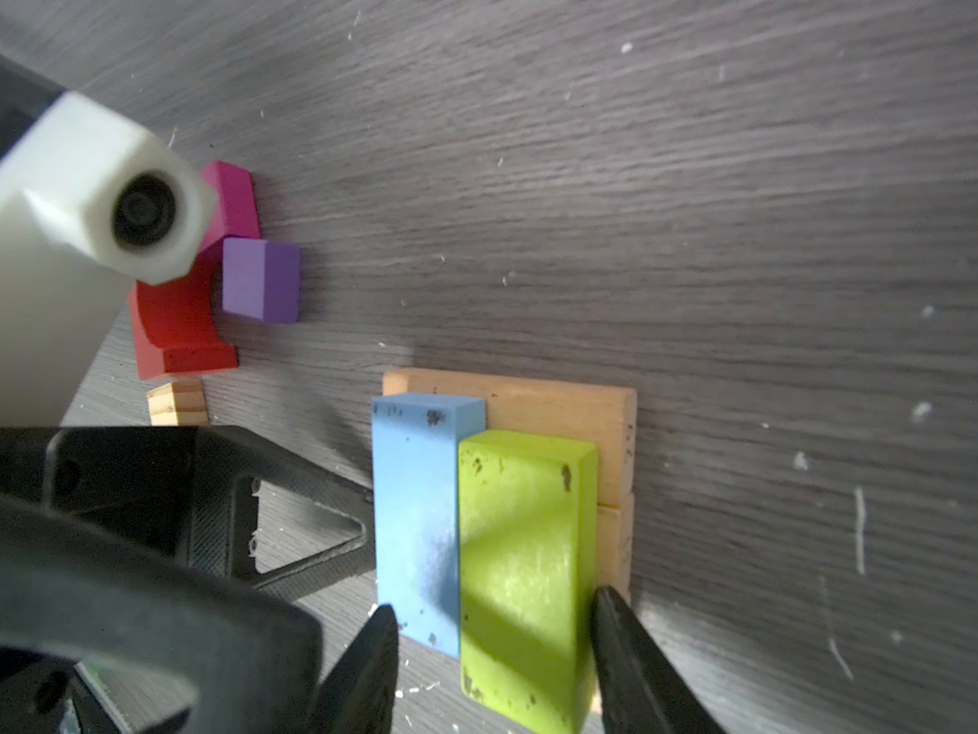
<question>Figure out the three-component gripper-frame offset to the lime block @ (519,558). Measure in m. Digits only. Use signs: + is right and down and forward.</question>
<answer>(0.006, -0.012, 0.002)</answer>
<question>Figure out the three-component gripper-frame offset to the red arch @ (177,331). Measure in m. Digits only. Use signs: + is right and down and forward.</question>
<answer>(-0.145, -0.017, 0.116)</answer>
<question>Figure out the three-component gripper-frame offset to the blue block @ (419,509). Measure in m. Digits only. Positive means right and down and forward.</question>
<answer>(-0.019, -0.010, 0.018)</answer>
<question>Figure out the three-component gripper-frame offset to the purple cube @ (263,279). Measure in m. Digits only. Use signs: + is right and down and forward.</question>
<answer>(-0.087, -0.046, 0.092)</answer>
<question>How deep is the small tan cube @ (177,402) relative to the fingertips, in the gripper's pointing direction in m? Digits only.</question>
<answer>0.115</answer>
<question>How far must the arm move sideways so the gripper is aligned with the small tan cube @ (177,402) in m? Digits only. Use signs: + is right.</question>
<answer>-0.157</answer>
